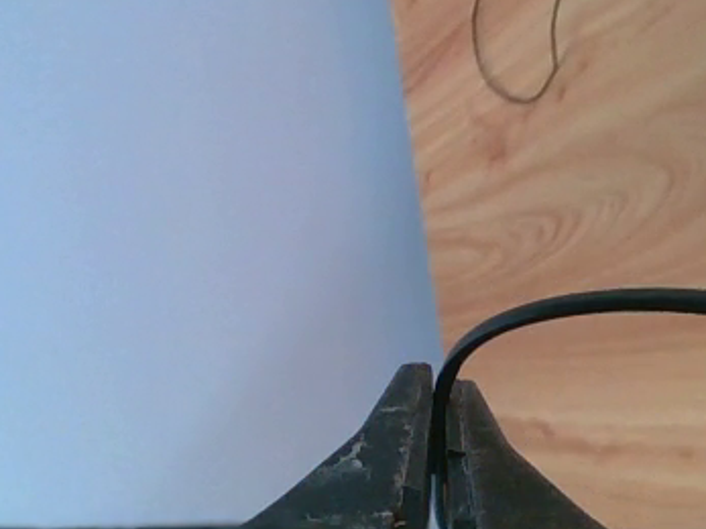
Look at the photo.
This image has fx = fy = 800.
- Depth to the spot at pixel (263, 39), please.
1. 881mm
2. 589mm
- 2
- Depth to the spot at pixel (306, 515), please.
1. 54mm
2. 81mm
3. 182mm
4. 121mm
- 2
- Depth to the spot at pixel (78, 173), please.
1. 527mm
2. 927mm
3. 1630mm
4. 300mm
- 1
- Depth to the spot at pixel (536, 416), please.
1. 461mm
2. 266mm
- 1
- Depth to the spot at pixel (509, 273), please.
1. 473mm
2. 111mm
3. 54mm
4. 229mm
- 1
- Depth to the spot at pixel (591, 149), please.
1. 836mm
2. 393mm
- 2
